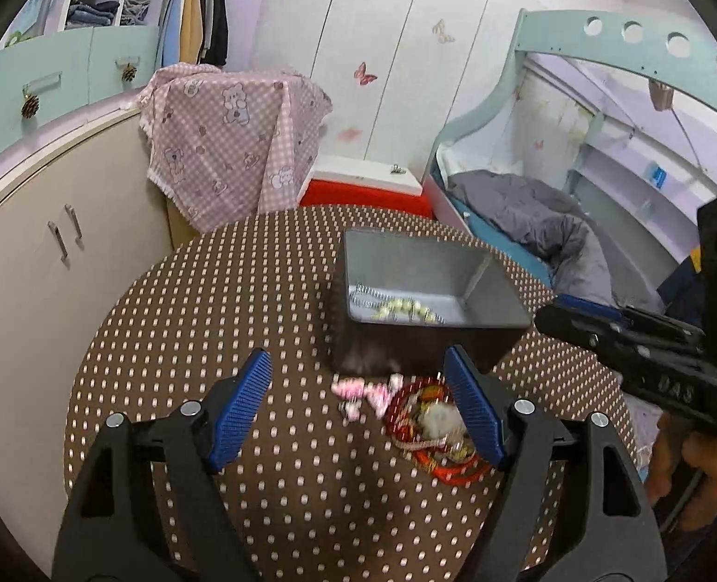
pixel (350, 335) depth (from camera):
0.169 m
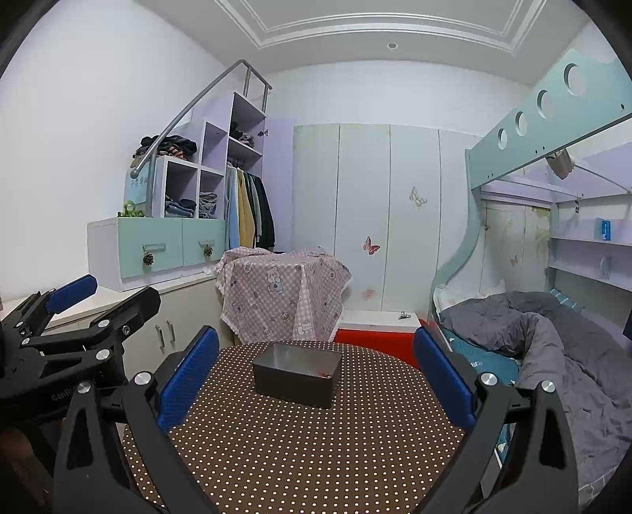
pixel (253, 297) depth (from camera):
1.230 m
